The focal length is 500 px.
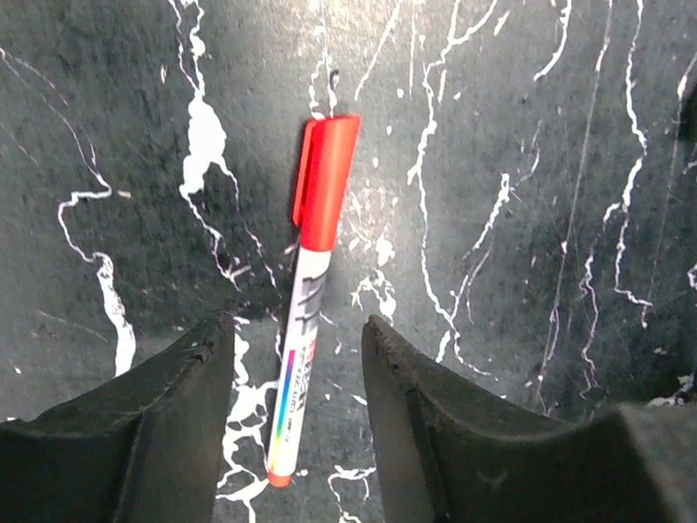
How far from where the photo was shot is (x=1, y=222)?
0.14 meters

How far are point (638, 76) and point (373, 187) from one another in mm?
93

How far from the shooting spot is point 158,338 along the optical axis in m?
0.16

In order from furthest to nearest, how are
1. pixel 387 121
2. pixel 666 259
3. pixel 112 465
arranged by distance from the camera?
pixel 666 259 > pixel 387 121 > pixel 112 465

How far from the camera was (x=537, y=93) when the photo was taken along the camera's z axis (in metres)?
0.16

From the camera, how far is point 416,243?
172 millimetres

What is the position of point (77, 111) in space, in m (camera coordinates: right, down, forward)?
(-0.075, -0.041, 0.130)

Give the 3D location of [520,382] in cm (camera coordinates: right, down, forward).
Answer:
(7.0, 5.0, 21.1)

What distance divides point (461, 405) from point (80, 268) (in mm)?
123

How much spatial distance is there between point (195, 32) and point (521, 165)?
0.11 meters

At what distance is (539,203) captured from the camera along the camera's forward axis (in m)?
0.18

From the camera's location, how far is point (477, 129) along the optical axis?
0.530 ft

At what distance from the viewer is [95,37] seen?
0.407 feet

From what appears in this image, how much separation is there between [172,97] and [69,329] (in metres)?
0.08

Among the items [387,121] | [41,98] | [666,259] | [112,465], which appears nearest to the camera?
[112,465]

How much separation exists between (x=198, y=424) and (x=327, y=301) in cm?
8.7

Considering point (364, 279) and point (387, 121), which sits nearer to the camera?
point (387, 121)

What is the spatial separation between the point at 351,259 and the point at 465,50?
0.07 m

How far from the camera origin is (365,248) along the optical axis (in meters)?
0.17

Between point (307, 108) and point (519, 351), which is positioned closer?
point (307, 108)

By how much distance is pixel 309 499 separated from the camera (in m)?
0.21

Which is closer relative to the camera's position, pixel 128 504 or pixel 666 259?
pixel 128 504

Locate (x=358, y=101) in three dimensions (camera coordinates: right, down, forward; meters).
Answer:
(0.003, -0.048, 0.148)
